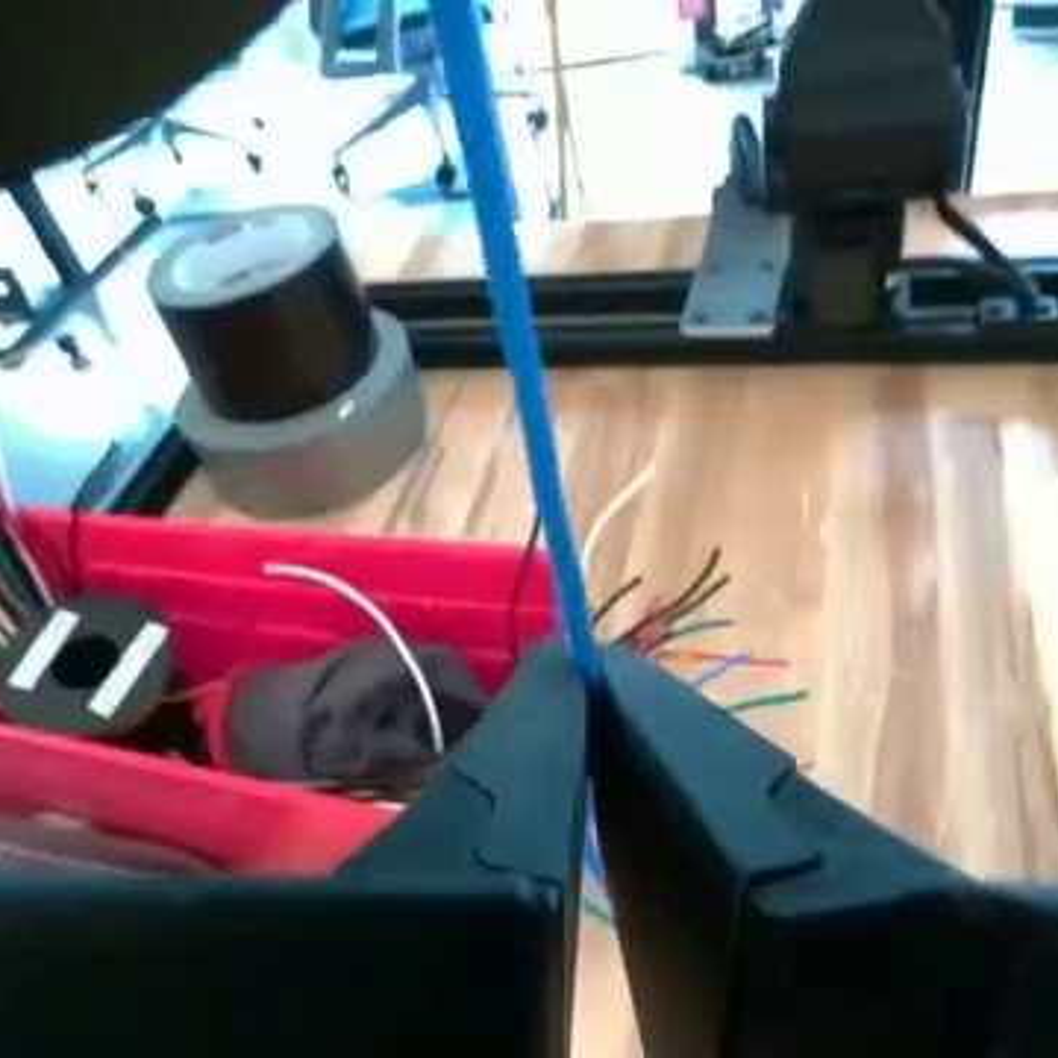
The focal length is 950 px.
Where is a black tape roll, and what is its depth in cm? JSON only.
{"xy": [254, 289], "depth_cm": 43.8}
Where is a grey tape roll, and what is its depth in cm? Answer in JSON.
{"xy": [295, 468], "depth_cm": 48.5}
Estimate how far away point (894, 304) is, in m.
0.47
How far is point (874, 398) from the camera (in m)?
0.46
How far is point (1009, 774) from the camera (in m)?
0.32
